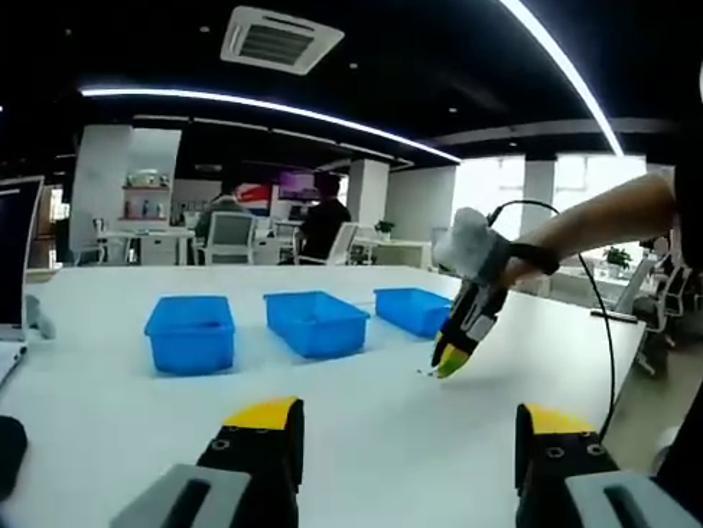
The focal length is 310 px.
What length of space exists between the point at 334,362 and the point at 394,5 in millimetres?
2373

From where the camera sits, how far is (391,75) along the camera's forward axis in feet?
8.78

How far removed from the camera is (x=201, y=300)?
462 mm

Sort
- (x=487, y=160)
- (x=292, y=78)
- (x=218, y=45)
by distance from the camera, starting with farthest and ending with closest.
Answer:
1. (x=487, y=160)
2. (x=292, y=78)
3. (x=218, y=45)

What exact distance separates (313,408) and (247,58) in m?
2.91

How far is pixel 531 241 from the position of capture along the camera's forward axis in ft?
1.04

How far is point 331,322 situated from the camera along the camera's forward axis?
0.41 meters

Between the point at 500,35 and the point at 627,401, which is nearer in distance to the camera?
the point at 627,401

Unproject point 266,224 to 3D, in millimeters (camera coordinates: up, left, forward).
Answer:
(444, 979, 3363)

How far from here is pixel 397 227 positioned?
5066 mm

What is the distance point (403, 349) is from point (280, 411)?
1.148ft

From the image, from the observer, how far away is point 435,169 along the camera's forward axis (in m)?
4.63

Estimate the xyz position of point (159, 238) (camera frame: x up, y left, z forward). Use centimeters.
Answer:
(25.2, 201.8, 270.7)

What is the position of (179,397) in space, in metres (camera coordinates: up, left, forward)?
(-0.134, 0.181, 0.255)

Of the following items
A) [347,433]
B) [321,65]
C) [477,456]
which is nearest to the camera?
[477,456]

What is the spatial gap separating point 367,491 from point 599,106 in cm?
331.5

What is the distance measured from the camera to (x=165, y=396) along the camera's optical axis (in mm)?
250

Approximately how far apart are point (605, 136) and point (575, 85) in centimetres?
146.6

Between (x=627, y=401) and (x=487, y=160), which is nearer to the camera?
(x=627, y=401)

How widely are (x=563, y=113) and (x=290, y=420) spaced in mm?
3906

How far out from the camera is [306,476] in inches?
7.24

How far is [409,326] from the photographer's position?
54.1 cm

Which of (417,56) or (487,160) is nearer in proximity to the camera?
(417,56)
